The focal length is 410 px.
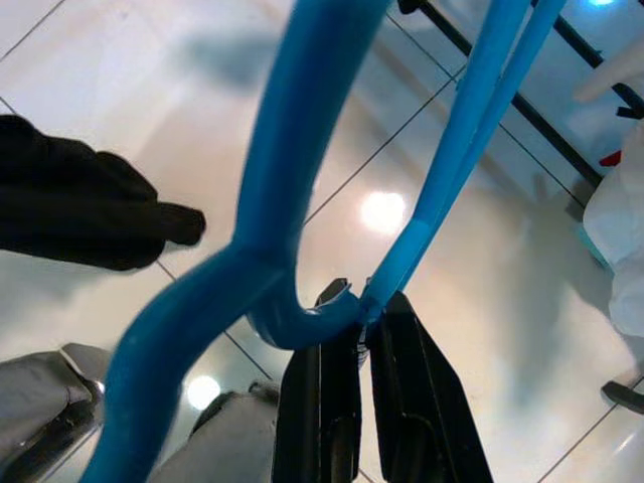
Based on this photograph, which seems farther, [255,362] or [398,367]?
[255,362]

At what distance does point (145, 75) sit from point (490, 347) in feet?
2.488

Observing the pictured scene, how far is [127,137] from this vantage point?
72.7cm

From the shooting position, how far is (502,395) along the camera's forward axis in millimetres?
637

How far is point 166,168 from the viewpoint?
0.718 meters

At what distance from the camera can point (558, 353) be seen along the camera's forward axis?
642 millimetres

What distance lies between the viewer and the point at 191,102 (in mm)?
722

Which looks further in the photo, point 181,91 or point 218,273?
point 181,91

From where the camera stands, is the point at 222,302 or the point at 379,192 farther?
the point at 379,192

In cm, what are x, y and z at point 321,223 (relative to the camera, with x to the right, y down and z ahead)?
(0.1, -1.3, 69.0)

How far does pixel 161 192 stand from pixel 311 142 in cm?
71.5

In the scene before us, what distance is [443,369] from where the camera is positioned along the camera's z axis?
0.243ft

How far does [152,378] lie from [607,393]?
2.514ft

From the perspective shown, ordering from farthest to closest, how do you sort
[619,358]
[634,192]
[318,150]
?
[619,358] → [634,192] → [318,150]

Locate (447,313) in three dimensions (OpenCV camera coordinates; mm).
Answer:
(205, 133, 655)

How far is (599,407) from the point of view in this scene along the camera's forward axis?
629 mm

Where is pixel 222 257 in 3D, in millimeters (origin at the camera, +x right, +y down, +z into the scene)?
(-17, 4, 69)

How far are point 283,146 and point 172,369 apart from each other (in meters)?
0.039

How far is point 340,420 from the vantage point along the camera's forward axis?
2.73 inches

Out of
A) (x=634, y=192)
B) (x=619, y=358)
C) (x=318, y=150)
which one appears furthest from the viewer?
(x=619, y=358)

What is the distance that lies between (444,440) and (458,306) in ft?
2.079

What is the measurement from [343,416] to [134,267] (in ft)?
2.200

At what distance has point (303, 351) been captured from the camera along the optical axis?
0.250ft
